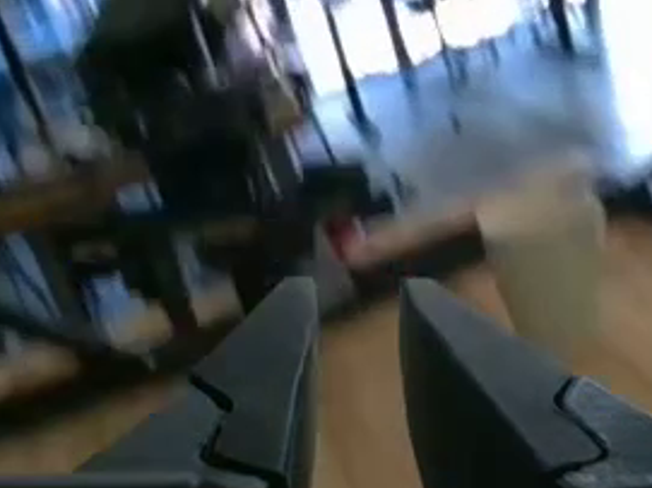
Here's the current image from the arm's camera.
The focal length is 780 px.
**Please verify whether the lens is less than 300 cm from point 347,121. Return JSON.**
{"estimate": false}

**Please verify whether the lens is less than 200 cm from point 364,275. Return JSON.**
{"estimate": true}

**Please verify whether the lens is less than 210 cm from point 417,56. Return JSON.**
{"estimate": false}

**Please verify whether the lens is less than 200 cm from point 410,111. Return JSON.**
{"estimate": false}

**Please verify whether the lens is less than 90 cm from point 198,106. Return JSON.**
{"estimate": true}

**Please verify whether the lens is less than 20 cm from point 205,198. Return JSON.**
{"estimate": false}

